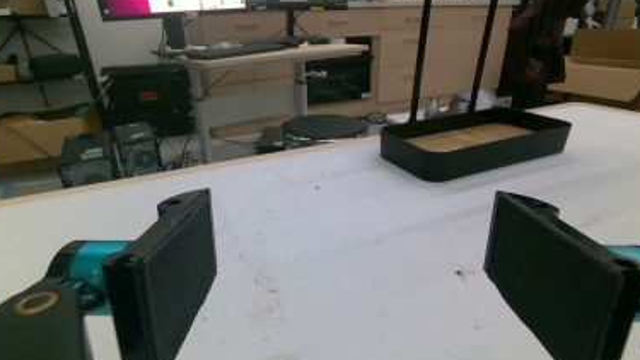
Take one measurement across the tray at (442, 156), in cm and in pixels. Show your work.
Actual size ≈ 19.7 cm
Opposite edges: (387, 158), (568, 127)
Size in the image = √((568 - 387)² + (158 - 127)²) = 184 px
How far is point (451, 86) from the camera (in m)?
3.076
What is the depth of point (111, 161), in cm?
130.8
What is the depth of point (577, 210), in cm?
30.3
